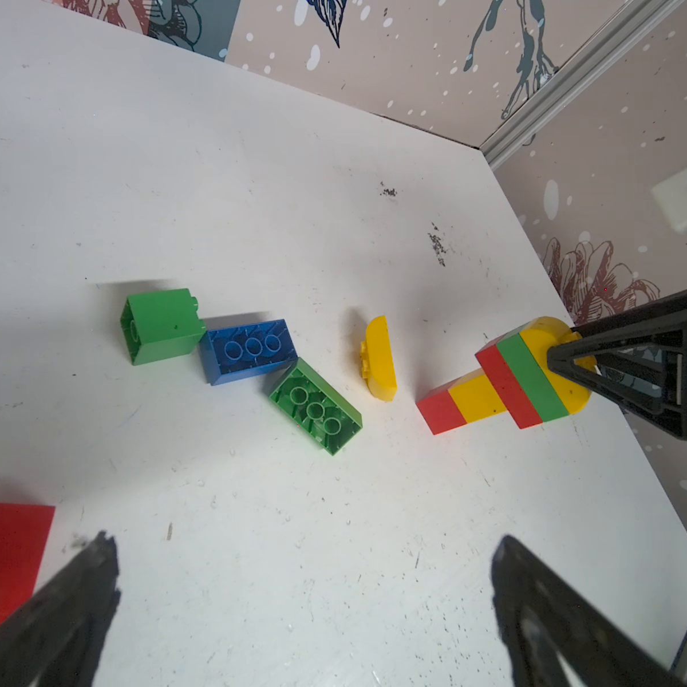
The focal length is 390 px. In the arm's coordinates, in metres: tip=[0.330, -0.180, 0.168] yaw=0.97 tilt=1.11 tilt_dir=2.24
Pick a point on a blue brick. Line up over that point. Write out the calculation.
Blue brick: pixel (241, 351)
Going straight down, the gripper lands at: (157, 574)
Error right in the image: about 0.027 m
Error up in the image: about 0.124 m
Image right, in the arm's axes = (cos(yaw), sin(yaw)) = (cos(0.97), sin(0.97)) = (0.565, 0.825)
Image up, in the arm's axes = (-sin(yaw), cos(yaw)) = (-0.825, 0.565)
Move = error right * image right + error up * image up = 0.027 * (0.565, 0.825) + 0.124 * (-0.825, 0.565) = (-0.087, 0.092) m
Target = tip + move = (0.330, -0.180) + (-0.087, 0.092) = (0.243, -0.088) m
Length of the move = sqrt((-0.087)^2 + 0.092^2) = 0.127 m
Lined up to begin with (within 0.02 m)? 0.127 >= 0.02, so no
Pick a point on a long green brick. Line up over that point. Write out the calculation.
Long green brick: pixel (524, 366)
Going straight down, the gripper lands at: (157, 574)
Error right in the image: about 0.213 m
Error up in the image: about 0.123 m
Image right, in the arm's axes = (cos(yaw), sin(yaw)) = (cos(0.97), sin(0.97)) = (0.565, 0.825)
Image up, in the arm's axes = (-sin(yaw), cos(yaw)) = (-0.825, 0.565)
Move = error right * image right + error up * image up = 0.213 * (0.565, 0.825) + 0.123 * (-0.825, 0.565) = (0.019, 0.245) m
Target = tip + move = (0.330, -0.180) + (0.019, 0.245) = (0.349, 0.065) m
Length of the move = sqrt(0.019^2 + 0.245^2) = 0.246 m
Lined up to begin with (within 0.02 m)? 0.246 >= 0.02, so no
